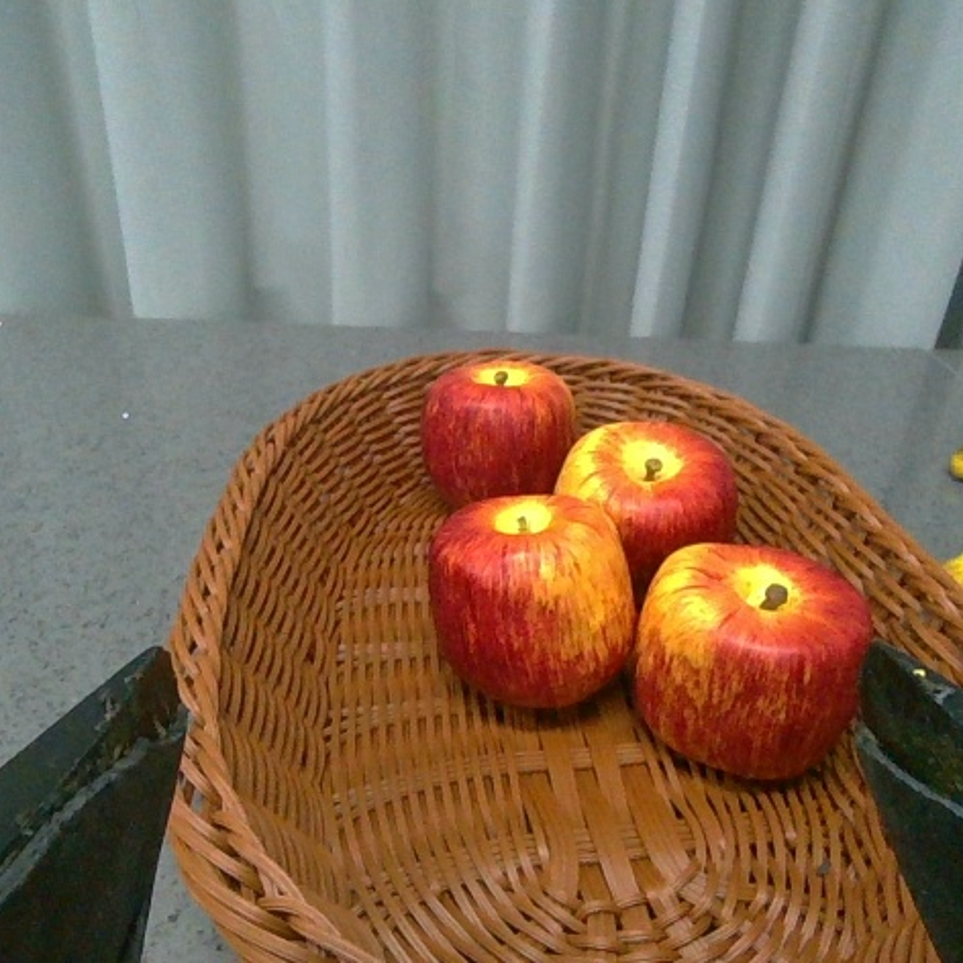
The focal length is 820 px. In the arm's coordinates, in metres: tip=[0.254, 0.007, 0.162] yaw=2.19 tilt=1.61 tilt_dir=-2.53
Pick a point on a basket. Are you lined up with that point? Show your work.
Basket: pixel (370, 815)
Where the gripper would land if it went straight down: below the image
Error right in the image ≈ -0.023 m
Error up in the image ≈ 0.090 m
Image right, in the arm's axes = (cos(yaw), sin(yaw)) = (cos(2.19), sin(2.19)) = (-0.580, 0.814)
Image up, in the arm's axes = (-sin(yaw), cos(yaw)) = (-0.814, -0.580)
Move = error right × image right + error up × image up = -0.023 × (-0.580, 0.814) + 0.090 × (-0.814, -0.580) = (-0.060, -0.071) m
Target = tip + move = (0.254, 0.007) + (-0.060, -0.071) = (0.194, -0.064) m
Length of the move = √((-0.060)² + (-0.071)²) = 0.093 m
Lined up (within 0.02 m)? 0.093 ≥ 0.02, so no
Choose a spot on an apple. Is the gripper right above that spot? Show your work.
Apple: pixel (533, 600)
Where the gripper would land if it went straight down: below the image
Error right in the image ≈ 0.025 m
Error up in the image ≈ 0.123 m
Image right, in the arm's axes = (cos(yaw), sin(yaw)) = (cos(2.19), sin(2.19)) = (-0.580, 0.814)
Image up, in the arm's axes = (-sin(yaw), cos(yaw)) = (-0.814, -0.580)
Move = error right × image right + error up × image up = 0.025 × (-0.580, 0.814) + 0.123 × (-0.814, -0.580) = (-0.115, -0.051) m
Target = tip + move = (0.254, 0.007) + (-0.115, -0.051) = (0.139, -0.044) m
Length of the move = √((-0.115)² + (-0.051)²) = 0.126 m
Lined up (within 0.02 m)? 0.126 ≥ 0.02, so no
